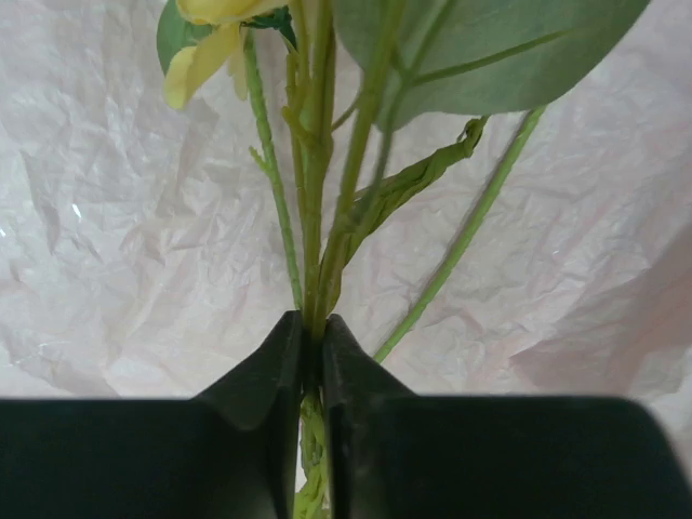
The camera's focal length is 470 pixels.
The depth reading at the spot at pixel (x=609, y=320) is 0.24 m.
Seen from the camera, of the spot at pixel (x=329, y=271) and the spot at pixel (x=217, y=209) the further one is the spot at pixel (x=217, y=209).
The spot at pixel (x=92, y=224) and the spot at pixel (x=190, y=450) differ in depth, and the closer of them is the spot at pixel (x=190, y=450).
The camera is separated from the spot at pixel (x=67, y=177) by 0.20 m.
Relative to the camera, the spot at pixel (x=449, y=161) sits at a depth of 0.20 m.
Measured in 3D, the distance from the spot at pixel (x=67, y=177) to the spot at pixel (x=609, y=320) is 0.27 m.
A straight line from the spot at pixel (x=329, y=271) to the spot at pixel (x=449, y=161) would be 0.09 m long.
